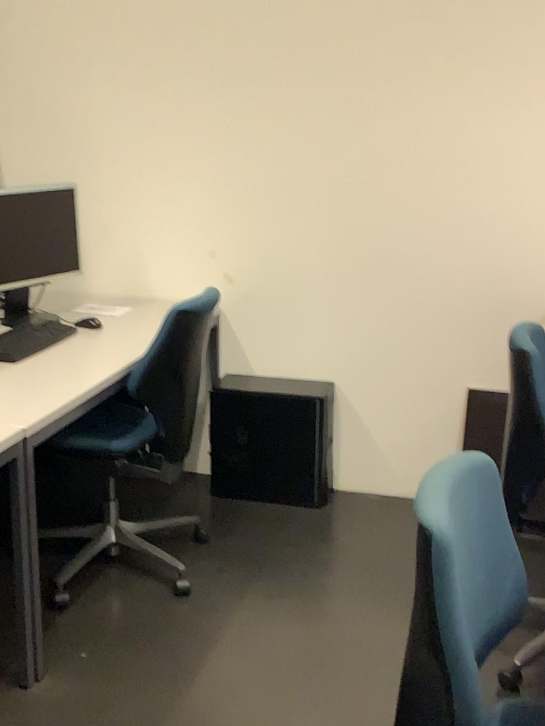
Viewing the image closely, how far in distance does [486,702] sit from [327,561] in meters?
1.79

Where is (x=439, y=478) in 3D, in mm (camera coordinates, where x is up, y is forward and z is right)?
(-192, 1660, 278)

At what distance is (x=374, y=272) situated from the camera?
3.79 m

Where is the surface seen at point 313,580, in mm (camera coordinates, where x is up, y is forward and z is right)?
(-713, 3244, 135)

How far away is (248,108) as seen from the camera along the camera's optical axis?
3.76m

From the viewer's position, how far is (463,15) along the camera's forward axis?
348cm

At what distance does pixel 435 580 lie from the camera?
1605 millimetres

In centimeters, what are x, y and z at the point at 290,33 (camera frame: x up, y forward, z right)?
(120, 365, 6)

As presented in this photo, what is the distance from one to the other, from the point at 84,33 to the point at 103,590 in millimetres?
2123

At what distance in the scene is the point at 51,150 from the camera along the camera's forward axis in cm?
401

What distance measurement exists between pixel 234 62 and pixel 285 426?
4.50ft

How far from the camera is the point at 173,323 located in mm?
3048

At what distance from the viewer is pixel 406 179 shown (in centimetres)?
367

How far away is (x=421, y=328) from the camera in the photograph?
12.4 feet

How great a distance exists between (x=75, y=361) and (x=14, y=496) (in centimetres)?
60

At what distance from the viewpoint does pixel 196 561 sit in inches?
133

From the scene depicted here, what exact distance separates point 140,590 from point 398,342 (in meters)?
1.38
